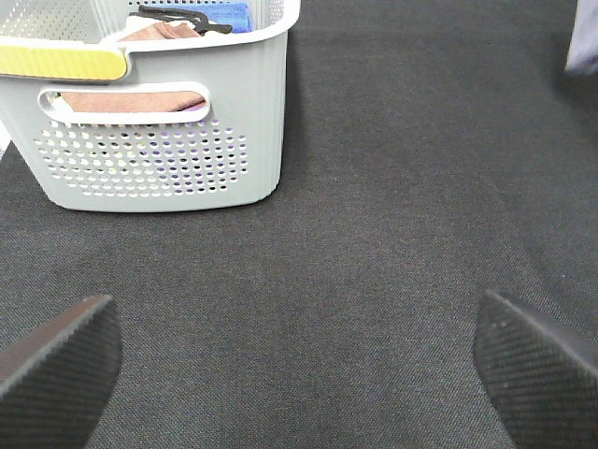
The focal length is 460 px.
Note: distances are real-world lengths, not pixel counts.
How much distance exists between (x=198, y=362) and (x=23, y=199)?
0.24 meters

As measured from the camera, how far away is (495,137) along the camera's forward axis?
0.52 m

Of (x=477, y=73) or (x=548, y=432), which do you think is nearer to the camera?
(x=548, y=432)

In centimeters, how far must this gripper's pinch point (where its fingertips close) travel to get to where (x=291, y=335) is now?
25.4

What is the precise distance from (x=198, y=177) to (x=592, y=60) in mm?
460

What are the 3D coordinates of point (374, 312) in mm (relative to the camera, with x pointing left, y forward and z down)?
(-63, 379, 89)

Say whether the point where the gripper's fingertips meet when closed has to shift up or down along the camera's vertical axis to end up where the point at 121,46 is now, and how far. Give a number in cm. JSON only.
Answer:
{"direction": "up", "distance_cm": 12.9}

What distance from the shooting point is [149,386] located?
1.091 ft

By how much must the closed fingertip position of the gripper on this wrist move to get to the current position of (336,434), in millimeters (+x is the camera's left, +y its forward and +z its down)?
(-27, 200, 127)

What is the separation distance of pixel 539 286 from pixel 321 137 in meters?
0.26

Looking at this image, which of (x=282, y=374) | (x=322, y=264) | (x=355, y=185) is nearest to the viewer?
(x=282, y=374)

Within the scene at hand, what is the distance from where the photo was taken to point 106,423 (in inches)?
3.56

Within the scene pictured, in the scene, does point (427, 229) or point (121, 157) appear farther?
point (427, 229)

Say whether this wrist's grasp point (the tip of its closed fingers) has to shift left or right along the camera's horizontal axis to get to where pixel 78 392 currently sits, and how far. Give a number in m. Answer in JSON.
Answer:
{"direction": "left", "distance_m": 0.037}

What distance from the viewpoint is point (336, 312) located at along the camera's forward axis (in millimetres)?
377

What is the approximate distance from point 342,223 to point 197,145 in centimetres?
15.4

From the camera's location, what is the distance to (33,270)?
395 mm

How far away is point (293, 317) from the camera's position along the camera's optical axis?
14.72 inches

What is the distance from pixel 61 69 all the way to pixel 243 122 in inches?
4.95

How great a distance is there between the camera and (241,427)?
1.055 ft

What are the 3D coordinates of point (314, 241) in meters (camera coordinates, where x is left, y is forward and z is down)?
(-0.016, 0.420, 0.034)

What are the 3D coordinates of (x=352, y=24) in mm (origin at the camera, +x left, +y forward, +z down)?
(-80, 669, -258)

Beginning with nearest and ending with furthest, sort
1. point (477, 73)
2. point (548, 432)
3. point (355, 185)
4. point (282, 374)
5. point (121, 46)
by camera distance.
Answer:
point (548, 432) → point (121, 46) → point (282, 374) → point (355, 185) → point (477, 73)

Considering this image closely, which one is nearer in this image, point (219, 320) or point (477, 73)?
point (219, 320)

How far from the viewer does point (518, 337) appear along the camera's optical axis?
0.327 ft

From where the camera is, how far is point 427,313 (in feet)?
1.25
